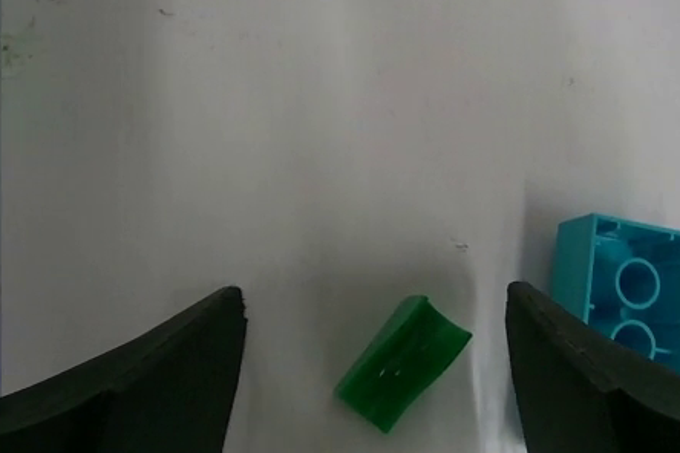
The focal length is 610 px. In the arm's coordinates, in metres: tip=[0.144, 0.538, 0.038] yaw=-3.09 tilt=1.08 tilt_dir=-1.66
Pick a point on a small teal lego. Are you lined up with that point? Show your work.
Small teal lego: at (624, 273)
Spot straight below the gripper: (366, 301)
Gap right in the picture ≈ 0.065 m
Gap up in the picture ≈ 0.007 m
Picture right, in the arm's axes = (cos(yaw), sin(yaw)) = (cos(-3.09), sin(-3.09)) = (-0.999, -0.052)
Picture up, in the arm's axes = (-sin(yaw), cos(yaw)) = (0.052, -0.999)
Move = gap right · picture right + gap up · picture up = 0.065 · (-0.999, -0.052) + 0.007 · (0.052, -0.999) = (-0.065, -0.010) m
Target = tip + move = (0.144, 0.538) + (-0.065, -0.010) = (0.079, 0.528) m
Length of the move = √((-0.065)² + (-0.010)²) = 0.066 m
Lined up (within 0.02 m)? 0.066 ≥ 0.02, so no
